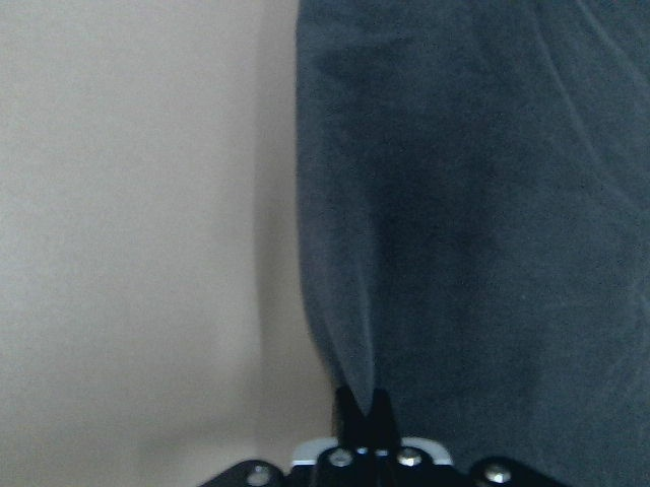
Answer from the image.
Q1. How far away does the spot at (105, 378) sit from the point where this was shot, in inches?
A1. 5.4in

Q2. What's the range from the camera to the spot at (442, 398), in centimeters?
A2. 17.5cm

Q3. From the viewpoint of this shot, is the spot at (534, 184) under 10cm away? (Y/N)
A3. N

